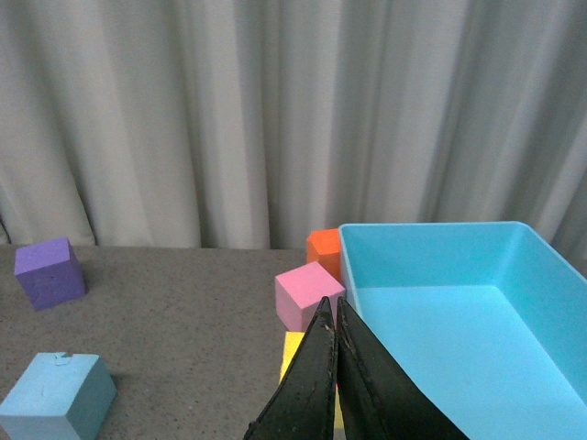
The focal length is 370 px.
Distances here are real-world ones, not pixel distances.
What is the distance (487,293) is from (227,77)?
17.43 inches

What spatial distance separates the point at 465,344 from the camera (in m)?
0.419

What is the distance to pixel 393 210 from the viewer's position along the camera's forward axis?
0.572 meters

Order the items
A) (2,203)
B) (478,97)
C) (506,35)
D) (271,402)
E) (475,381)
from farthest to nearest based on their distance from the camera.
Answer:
(2,203) > (478,97) > (506,35) > (475,381) > (271,402)

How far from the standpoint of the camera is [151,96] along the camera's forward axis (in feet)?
1.510

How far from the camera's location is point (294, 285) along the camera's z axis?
414 millimetres

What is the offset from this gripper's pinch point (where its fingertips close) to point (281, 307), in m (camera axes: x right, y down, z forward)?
(-0.023, 0.077, 0.336)

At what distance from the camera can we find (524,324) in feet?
1.453

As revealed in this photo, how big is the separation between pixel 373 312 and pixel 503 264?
0.190 metres

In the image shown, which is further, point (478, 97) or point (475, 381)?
point (478, 97)

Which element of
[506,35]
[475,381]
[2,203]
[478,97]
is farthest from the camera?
[2,203]

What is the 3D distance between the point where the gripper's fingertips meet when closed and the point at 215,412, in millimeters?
309

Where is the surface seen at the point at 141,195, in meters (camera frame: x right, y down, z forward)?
(-0.224, -0.042, 0.534)

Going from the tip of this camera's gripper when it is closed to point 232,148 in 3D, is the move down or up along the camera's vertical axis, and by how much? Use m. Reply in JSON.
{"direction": "up", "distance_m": 0.126}

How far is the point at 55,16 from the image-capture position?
433 mm

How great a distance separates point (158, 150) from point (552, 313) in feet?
1.716

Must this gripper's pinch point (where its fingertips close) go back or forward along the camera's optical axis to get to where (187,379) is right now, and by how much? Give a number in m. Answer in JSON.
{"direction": "forward", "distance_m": 0.282}

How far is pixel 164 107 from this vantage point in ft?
1.556

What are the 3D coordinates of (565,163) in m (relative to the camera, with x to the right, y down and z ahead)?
(0.380, -0.085, 0.507)

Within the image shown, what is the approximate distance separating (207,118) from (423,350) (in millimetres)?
396

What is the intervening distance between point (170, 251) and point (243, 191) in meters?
0.161

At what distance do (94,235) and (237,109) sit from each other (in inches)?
13.07

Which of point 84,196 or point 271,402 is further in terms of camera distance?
point 84,196

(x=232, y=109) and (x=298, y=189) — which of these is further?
(x=298, y=189)

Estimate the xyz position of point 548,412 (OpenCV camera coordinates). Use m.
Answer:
(0.245, 0.182, 0.350)

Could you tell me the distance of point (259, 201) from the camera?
1.803 feet

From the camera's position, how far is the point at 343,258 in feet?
1.354
